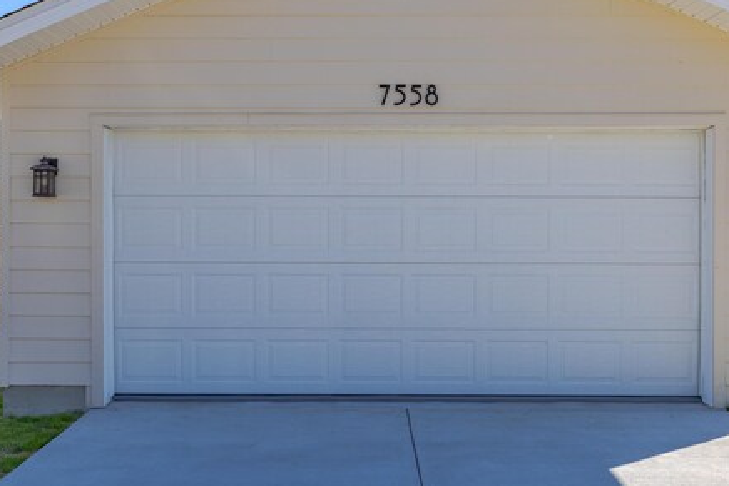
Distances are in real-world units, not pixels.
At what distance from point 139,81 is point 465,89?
9.16 feet

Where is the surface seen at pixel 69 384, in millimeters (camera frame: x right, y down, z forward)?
(-2520, 1214, 6672)

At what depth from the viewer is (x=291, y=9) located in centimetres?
668

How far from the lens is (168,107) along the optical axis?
669cm

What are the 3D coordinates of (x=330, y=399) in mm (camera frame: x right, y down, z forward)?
(-300, 1378, 6829)

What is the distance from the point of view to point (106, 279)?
6.70 m

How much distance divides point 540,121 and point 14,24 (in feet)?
14.3

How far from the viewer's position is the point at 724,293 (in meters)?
6.60

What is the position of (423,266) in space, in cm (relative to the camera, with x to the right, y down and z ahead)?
(53, 21, 688)

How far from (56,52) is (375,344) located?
146 inches

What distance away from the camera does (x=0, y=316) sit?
670 cm

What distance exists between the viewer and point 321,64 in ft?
21.9

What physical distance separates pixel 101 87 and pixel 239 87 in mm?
1183

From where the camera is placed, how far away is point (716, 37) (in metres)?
6.55

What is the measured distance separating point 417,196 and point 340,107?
3.37 feet

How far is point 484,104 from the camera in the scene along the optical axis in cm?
665

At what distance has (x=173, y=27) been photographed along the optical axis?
6.67 meters

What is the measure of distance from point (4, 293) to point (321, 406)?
9.47 feet
